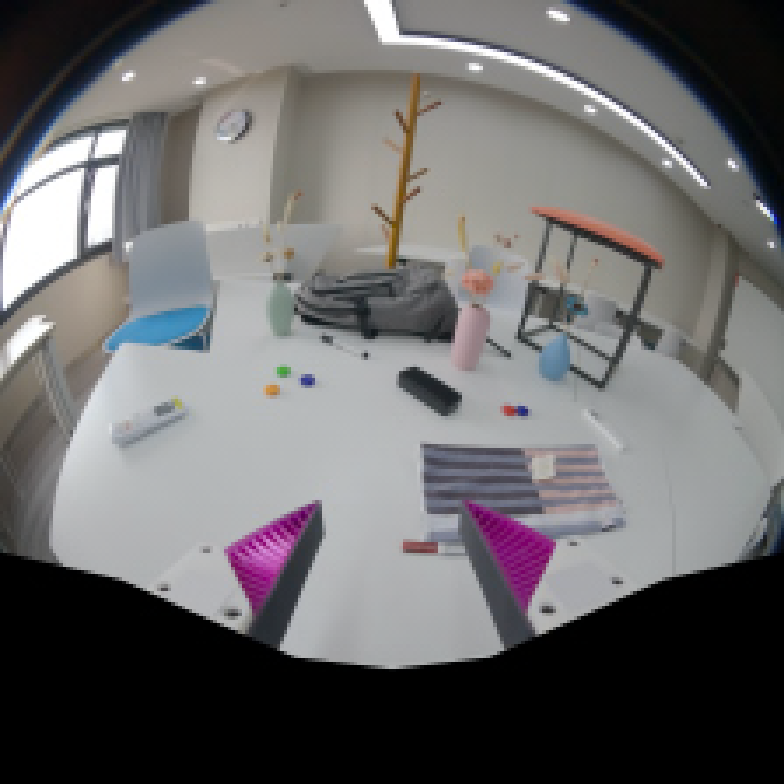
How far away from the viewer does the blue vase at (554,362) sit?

28.3 inches

